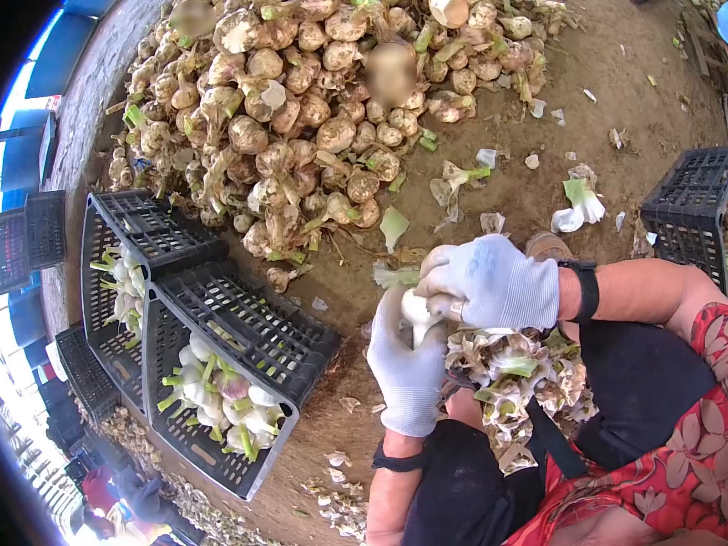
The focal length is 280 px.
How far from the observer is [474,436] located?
0.309 metres

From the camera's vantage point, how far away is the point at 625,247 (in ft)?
1.234

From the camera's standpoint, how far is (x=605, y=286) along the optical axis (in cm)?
18.6

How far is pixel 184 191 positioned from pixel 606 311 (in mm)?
684

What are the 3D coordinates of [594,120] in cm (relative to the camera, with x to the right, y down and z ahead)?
(42.5, -29.3, 33.4)

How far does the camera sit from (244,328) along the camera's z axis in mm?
391

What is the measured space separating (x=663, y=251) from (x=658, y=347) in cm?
43.4

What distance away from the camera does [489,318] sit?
21.4cm

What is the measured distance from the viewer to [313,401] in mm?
575

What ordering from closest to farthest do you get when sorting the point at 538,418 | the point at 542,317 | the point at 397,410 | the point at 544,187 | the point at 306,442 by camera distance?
the point at 542,317, the point at 397,410, the point at 538,418, the point at 544,187, the point at 306,442

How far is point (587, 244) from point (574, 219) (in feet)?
0.223

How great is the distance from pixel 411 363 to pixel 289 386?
18.3 centimetres

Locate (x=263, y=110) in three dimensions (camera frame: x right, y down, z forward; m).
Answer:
(-0.123, -0.185, 0.272)

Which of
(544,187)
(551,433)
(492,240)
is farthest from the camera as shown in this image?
(544,187)

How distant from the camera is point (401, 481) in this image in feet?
0.802

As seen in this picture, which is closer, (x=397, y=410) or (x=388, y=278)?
(x=397, y=410)

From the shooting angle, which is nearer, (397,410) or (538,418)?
(397,410)

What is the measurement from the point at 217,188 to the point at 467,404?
0.503 meters

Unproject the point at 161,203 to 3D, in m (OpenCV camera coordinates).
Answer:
(-0.470, -0.150, 0.502)

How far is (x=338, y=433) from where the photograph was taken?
59.3 cm

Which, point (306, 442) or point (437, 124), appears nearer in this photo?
point (437, 124)

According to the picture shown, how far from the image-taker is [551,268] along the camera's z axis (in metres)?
0.208

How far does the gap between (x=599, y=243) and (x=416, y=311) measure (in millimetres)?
416
